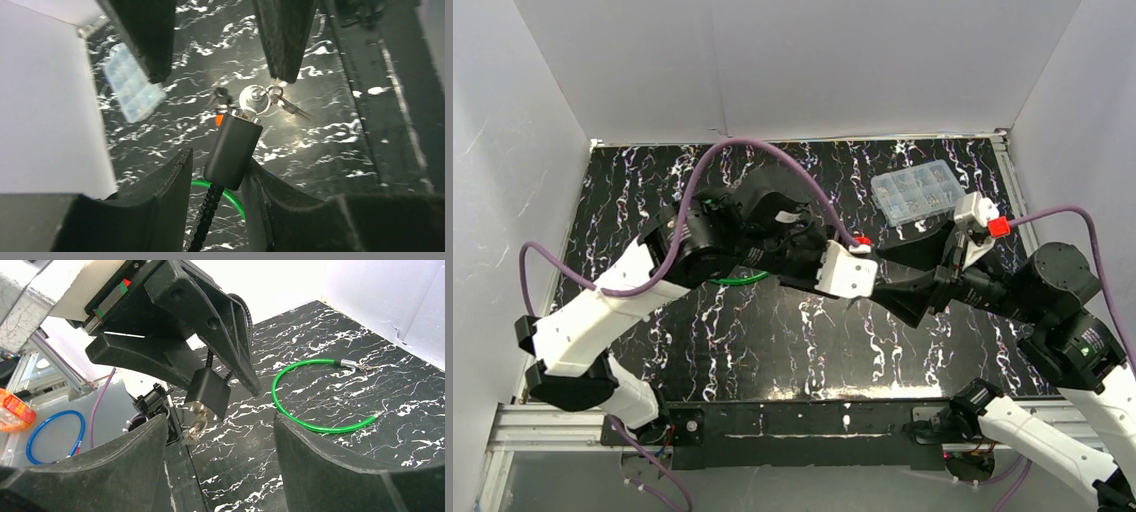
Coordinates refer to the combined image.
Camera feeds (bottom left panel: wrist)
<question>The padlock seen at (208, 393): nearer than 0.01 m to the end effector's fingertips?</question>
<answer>no</answer>
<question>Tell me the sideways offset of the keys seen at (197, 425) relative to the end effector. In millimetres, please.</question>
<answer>11 mm to the left, more or less.</answer>
